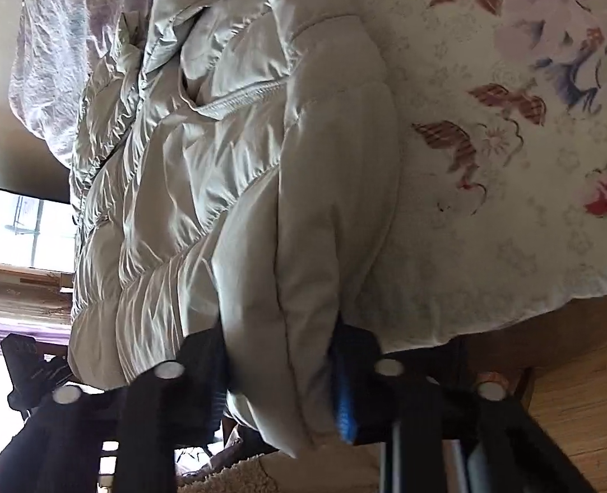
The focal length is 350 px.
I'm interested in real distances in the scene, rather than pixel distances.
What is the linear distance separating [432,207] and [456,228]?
1.1 cm

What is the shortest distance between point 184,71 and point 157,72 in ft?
0.184

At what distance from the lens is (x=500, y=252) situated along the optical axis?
0.312 ft

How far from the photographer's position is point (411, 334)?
11.5 cm

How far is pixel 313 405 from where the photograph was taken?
9.9 centimetres

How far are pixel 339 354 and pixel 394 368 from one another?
0.016 metres

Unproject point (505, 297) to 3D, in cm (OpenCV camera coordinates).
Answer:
(6.2, 1.7, 9.4)

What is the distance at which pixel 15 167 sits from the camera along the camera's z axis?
3.095 feet

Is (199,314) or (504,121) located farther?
(199,314)

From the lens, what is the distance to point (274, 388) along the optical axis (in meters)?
0.097

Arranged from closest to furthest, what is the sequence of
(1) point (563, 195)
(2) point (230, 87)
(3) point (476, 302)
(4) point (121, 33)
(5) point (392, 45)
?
(1) point (563, 195), (3) point (476, 302), (5) point (392, 45), (2) point (230, 87), (4) point (121, 33)

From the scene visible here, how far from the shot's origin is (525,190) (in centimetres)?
8.9

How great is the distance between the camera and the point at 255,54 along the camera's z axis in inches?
5.68

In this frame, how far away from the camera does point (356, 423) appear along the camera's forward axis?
70 millimetres

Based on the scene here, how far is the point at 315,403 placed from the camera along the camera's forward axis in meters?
0.099

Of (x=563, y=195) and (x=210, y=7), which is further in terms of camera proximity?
(x=210, y=7)

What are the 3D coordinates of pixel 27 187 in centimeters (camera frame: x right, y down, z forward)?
(-113.1, -22.0, 108.1)

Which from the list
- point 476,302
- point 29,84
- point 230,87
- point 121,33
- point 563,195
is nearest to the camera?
point 563,195

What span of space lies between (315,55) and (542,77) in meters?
0.079

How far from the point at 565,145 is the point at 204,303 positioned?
0.135 meters

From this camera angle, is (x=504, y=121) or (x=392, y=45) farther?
(x=392, y=45)

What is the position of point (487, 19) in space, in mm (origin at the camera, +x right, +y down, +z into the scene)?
(68, -78, 91)

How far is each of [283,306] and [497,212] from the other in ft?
0.235
